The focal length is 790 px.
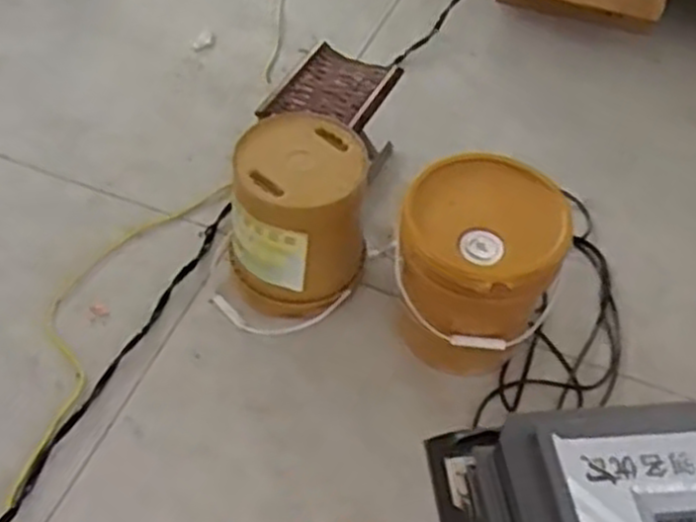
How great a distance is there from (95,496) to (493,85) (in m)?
1.544

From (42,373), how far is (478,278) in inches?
34.15

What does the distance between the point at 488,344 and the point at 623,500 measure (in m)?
1.220

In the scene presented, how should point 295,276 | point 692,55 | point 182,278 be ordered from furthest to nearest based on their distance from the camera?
point 692,55 → point 182,278 → point 295,276

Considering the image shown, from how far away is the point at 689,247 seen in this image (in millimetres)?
1995

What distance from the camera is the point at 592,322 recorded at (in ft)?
5.763

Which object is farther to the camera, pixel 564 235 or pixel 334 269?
pixel 334 269

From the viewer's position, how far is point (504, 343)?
153.2 centimetres

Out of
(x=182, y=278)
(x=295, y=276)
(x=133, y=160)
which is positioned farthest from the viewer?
(x=133, y=160)

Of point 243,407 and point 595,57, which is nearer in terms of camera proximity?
point 243,407

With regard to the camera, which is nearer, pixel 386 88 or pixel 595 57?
pixel 386 88

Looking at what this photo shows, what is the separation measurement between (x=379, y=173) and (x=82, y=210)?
0.744m

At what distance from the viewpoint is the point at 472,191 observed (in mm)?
1496

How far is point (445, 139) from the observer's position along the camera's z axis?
2166 millimetres

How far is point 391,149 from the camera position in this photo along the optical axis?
2080 millimetres

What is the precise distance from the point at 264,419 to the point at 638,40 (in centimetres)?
166.7

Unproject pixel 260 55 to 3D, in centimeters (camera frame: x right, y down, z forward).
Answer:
(-25.5, -59.4, 225.5)

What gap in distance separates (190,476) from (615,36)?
1.817 metres

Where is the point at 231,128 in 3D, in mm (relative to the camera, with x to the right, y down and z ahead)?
(-321, -366, 2137)

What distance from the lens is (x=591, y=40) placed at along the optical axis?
244.4 cm

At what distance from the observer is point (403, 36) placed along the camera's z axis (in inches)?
94.35

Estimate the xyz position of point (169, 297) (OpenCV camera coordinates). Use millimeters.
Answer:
(-403, 81, 1751)

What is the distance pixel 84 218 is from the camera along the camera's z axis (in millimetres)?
1817
